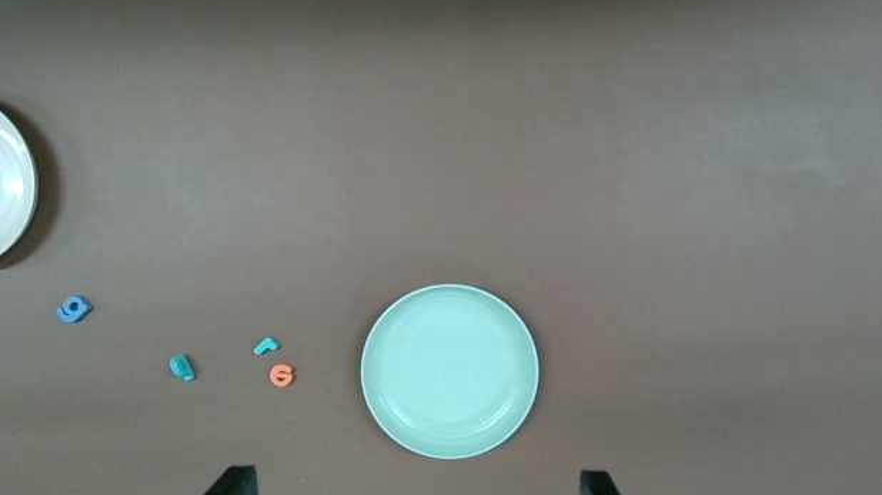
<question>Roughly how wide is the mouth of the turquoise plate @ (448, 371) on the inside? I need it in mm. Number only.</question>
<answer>187</answer>
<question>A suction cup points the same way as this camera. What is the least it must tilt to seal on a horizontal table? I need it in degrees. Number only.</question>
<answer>2</answer>
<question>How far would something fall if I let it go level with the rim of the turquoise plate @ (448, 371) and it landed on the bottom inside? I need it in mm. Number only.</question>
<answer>18</answer>
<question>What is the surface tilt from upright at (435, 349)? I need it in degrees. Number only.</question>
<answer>88</answer>
